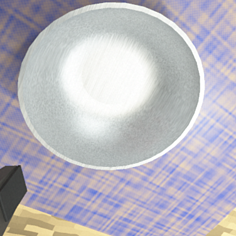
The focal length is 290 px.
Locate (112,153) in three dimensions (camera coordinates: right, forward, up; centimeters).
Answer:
(-0.4, 25.1, -3.0)

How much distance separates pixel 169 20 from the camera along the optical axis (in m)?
0.18

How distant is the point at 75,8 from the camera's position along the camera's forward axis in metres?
0.22

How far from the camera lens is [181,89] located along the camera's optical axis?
0.23 metres

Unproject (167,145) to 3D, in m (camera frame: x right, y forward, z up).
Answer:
(0.042, 0.238, -0.023)

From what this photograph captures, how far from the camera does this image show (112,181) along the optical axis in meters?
0.31

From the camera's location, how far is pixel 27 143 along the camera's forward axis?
0.899 ft

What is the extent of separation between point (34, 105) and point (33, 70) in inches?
1.03

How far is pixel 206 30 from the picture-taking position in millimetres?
233

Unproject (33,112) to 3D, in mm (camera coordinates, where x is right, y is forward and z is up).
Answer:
(-60, 220, 4)

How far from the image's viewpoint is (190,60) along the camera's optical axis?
210 mm

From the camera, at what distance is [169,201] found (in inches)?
13.03

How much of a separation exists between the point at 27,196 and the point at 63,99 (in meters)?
0.12

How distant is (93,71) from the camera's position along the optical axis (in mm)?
239
